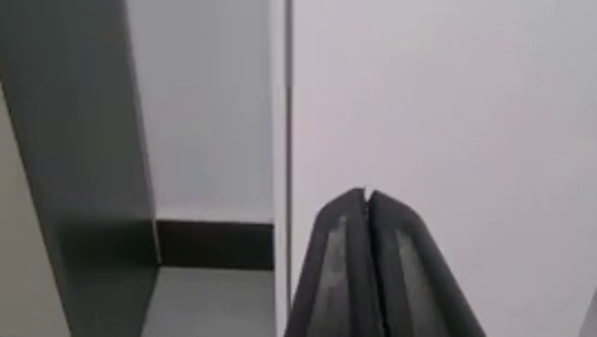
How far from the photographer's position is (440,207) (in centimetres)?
48.0

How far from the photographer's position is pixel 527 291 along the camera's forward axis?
514 millimetres

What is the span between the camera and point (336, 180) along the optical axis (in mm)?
472

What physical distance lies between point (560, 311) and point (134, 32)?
44.8 centimetres

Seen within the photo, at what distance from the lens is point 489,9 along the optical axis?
0.407 meters

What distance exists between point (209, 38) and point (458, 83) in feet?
1.055

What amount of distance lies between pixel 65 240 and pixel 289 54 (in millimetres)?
230

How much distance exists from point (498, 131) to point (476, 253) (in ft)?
0.316

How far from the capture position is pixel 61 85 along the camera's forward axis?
0.528m

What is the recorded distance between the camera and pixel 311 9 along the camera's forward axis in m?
0.414

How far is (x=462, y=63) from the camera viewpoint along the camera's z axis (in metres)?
0.424

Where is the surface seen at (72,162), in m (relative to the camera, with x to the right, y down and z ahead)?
(-0.169, -0.003, 0.548)

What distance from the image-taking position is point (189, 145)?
29.64 inches

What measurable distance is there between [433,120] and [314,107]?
2.88 inches

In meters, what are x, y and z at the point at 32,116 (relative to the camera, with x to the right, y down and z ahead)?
(-0.171, -0.033, 0.474)

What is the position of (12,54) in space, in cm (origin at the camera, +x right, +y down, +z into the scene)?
(-17.1, -6.7, 44.4)

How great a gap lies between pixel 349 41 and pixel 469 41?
67 mm

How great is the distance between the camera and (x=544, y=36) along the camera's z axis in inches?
16.28
